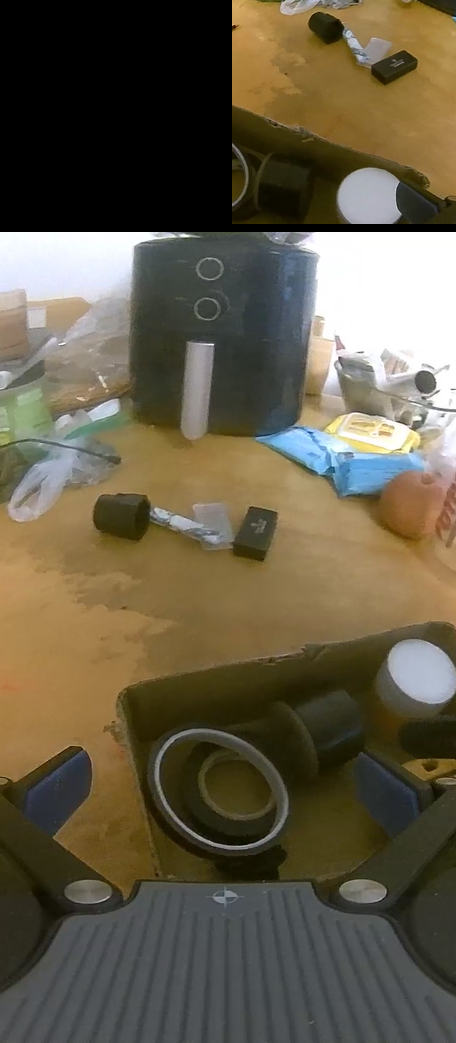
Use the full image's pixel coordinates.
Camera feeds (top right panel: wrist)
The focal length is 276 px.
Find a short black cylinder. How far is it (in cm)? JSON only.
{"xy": [325, 28], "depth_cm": 41.1}
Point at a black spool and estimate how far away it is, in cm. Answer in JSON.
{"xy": [284, 185], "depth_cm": 22.3}
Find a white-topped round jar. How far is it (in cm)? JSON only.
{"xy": [368, 203], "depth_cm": 19.5}
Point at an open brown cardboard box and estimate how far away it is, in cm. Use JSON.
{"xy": [245, 117], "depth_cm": 26.0}
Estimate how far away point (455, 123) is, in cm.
31.5
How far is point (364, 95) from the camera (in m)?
0.358
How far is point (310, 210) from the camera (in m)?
0.257
